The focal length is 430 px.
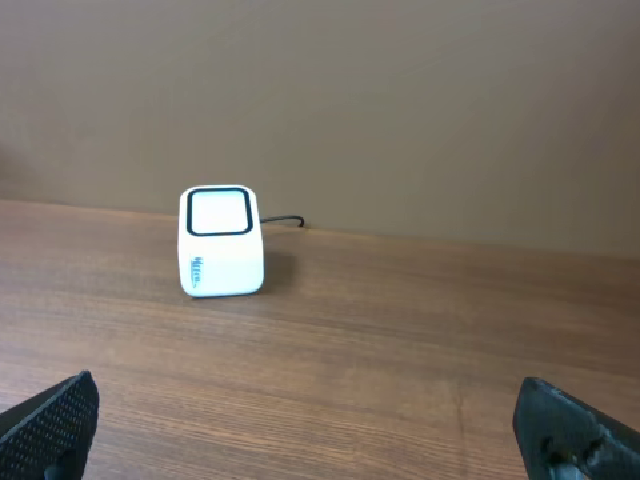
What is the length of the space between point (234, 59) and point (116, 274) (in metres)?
0.31

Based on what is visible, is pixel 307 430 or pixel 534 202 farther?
pixel 534 202

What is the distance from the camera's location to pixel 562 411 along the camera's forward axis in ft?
0.26

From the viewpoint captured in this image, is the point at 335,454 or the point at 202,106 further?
the point at 202,106

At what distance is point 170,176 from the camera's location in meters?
0.65

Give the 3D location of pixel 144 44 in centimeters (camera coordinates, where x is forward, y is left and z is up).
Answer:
(56.5, 23.4, 26.1)

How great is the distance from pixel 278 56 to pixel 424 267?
32.7 cm

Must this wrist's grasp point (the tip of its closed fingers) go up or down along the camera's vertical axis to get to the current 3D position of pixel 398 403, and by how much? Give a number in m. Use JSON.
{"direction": "down", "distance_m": 0.095}

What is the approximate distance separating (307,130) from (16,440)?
1.804ft

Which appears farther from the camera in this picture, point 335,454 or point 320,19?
point 320,19

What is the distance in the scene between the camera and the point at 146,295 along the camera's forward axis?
1.529 feet

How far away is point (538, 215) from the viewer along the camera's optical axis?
59.3cm

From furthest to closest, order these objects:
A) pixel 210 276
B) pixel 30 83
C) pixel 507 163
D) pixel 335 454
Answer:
pixel 30 83 > pixel 507 163 > pixel 210 276 > pixel 335 454

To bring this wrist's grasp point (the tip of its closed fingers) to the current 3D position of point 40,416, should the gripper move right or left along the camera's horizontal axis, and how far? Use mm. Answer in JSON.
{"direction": "left", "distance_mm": 46}

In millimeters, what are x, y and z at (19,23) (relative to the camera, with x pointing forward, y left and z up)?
(575, 414, 299)

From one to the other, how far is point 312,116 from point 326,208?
5.23 inches

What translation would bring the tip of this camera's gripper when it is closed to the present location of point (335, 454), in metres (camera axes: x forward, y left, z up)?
(0.205, -0.014, -0.114)

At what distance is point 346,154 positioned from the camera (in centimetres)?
59.3

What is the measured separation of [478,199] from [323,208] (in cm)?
21.4

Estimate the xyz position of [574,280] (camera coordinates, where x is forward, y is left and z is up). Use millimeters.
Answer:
(538, -312, -50)

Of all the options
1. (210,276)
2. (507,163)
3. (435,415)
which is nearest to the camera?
(435,415)

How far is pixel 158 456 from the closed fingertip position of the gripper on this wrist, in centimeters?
24.9

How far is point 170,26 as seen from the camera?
55.0 cm

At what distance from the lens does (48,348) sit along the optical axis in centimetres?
38.0

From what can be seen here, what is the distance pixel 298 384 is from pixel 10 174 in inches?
24.74

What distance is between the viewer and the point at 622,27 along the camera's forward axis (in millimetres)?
486

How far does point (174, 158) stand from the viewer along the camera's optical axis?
2.069 feet
